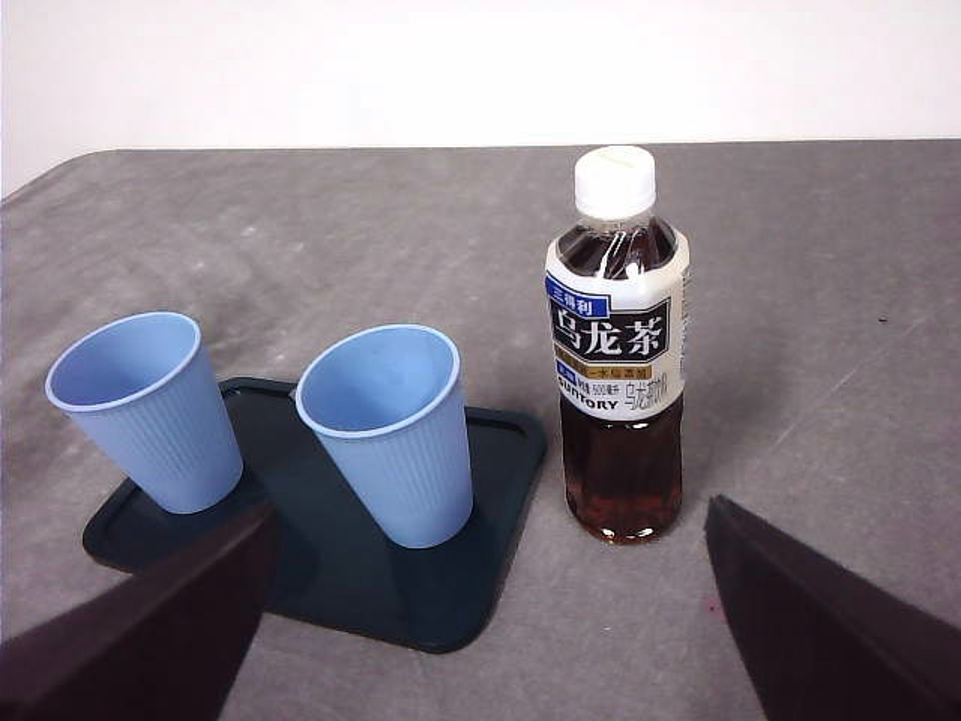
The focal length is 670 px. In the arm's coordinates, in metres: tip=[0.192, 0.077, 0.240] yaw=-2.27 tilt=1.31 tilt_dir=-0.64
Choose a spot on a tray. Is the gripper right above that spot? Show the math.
Tray: pixel (346, 579)
Where the gripper would land: below the image
Error right in the image ≈ -0.124 m
Error up in the image ≈ 0.148 m
Image right, in the arm's axes = (cos(yaw), sin(yaw)) = (cos(-2.27), sin(-2.27)) = (-0.644, -0.765)
Image up, in the arm's axes = (-sin(yaw), cos(yaw)) = (0.765, -0.644)
Move = error right × image right + error up × image up = -0.124 × (-0.644, -0.765) + 0.148 × (0.765, -0.644) = (0.193, 0.000) m
Goal = tip + move = (0.192, 0.077) + (0.193, 0.000) = (0.385, 0.077) m
Length of the move = √(0.193² + 0.000²) = 0.193 m
Lined up (within 0.02 m)? 0.193 ≥ 0.02, so no
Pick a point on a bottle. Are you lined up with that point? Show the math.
Bottle: pixel (616, 281)
Where the gripper would land: below the image
Error right in the image ≈ 0.040 m
Error up in the image ≈ 0.148 m
Image right, in the arm's axes = (cos(yaw), sin(yaw)) = (cos(-2.27), sin(-2.27)) = (-0.644, -0.765)
Image up, in the arm's axes = (-sin(yaw), cos(yaw)) = (0.765, -0.644)
Move = error right × image right + error up × image up = 0.040 × (-0.644, -0.765) + 0.148 × (0.765, -0.644) = (0.087, -0.126) m
Goal = tip + move = (0.192, 0.077) + (0.087, -0.126) = (0.279, -0.049) m
Length of the move = √(0.087² + (-0.126)²) = 0.153 m
Lined up (within 0.02 m)? 0.153 ≥ 0.02, so no
